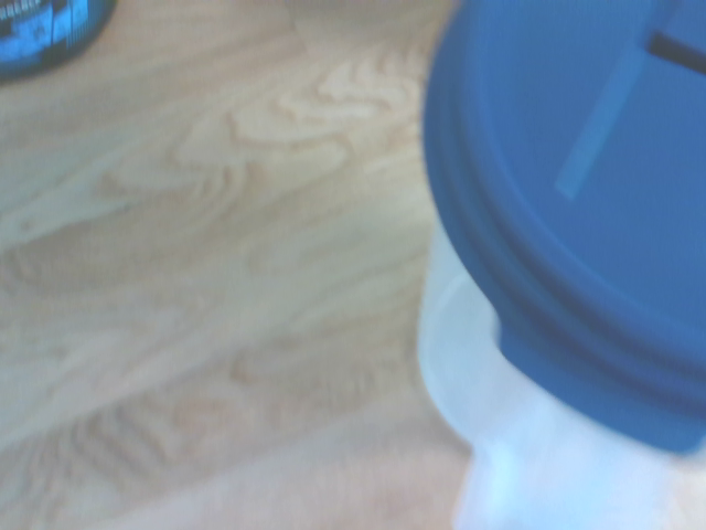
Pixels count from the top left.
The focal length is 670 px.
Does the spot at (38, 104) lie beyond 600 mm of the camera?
No
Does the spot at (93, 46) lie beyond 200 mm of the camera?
Yes
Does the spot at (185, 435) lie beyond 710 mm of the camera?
No
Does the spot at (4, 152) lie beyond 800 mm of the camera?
No
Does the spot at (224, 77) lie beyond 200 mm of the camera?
Yes
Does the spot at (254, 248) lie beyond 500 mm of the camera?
No
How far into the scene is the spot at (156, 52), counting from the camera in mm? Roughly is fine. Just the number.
400
